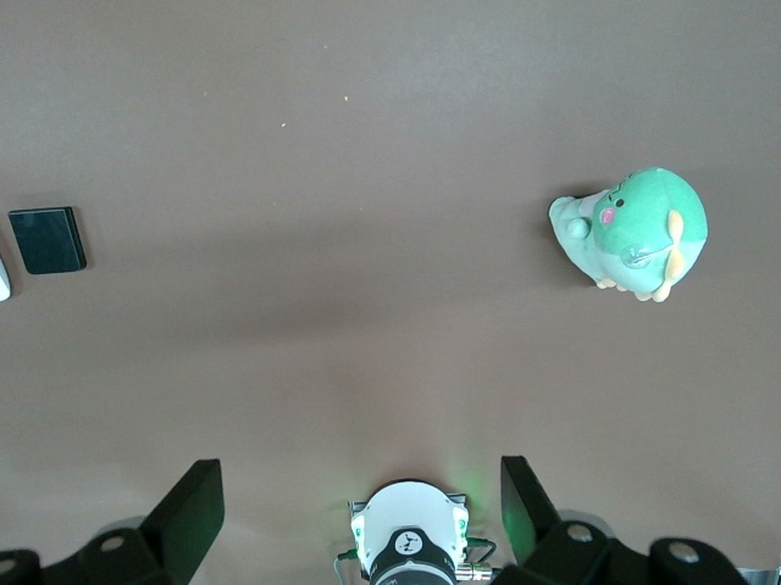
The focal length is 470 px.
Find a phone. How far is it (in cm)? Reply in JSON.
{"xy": [48, 240], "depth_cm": 59.9}
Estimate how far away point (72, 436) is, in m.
0.71
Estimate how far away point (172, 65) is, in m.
0.55
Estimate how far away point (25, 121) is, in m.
0.57
